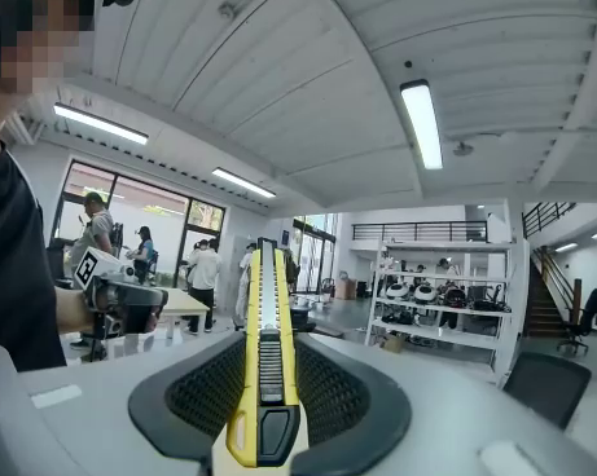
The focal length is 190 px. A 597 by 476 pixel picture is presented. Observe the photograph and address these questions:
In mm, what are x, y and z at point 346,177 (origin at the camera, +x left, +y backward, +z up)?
(-802, -3150, 988)

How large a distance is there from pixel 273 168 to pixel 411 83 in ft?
7.562

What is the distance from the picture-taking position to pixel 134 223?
10.071ft

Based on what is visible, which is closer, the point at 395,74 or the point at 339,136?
the point at 395,74

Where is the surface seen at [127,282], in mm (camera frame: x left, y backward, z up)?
(299, -263, -81)

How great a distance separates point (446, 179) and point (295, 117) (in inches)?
96.11

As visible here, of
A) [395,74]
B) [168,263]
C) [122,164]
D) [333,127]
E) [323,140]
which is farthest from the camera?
[168,263]

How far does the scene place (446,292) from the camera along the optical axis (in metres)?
2.454

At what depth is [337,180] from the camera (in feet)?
10.759

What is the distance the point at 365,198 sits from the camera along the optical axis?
3792mm

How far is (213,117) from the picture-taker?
188.5 cm

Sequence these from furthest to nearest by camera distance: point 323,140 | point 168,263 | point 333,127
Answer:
1. point 168,263
2. point 323,140
3. point 333,127

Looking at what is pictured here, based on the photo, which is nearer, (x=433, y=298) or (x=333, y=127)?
(x=333, y=127)

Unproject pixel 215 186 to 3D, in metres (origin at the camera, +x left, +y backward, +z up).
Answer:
(1.869, -4.109, 1.182)

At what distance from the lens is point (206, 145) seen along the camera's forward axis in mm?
2214

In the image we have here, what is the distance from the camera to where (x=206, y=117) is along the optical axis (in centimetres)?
188.9

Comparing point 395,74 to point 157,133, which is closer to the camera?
point 395,74

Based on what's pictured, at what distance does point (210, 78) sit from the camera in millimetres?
1353

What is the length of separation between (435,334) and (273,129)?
3.398 metres

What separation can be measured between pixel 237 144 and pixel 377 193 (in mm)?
2636

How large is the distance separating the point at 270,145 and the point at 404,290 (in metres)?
2.785

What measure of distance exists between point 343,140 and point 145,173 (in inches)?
141.42

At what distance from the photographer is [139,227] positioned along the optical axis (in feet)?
10.346
